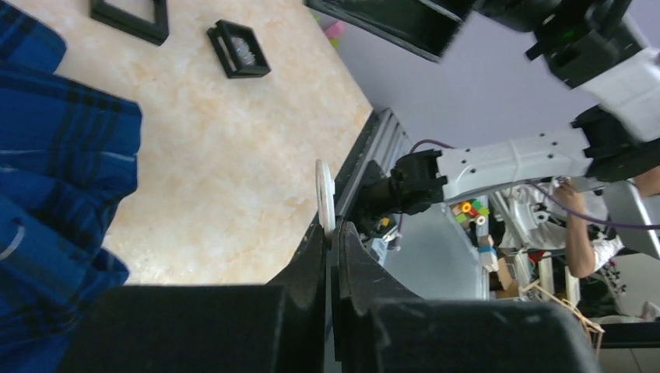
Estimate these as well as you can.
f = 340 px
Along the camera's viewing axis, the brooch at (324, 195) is 132 mm out.
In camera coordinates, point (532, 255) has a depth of 3414 mm.
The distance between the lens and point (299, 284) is 84 mm.
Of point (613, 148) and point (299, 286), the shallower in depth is point (299, 286).
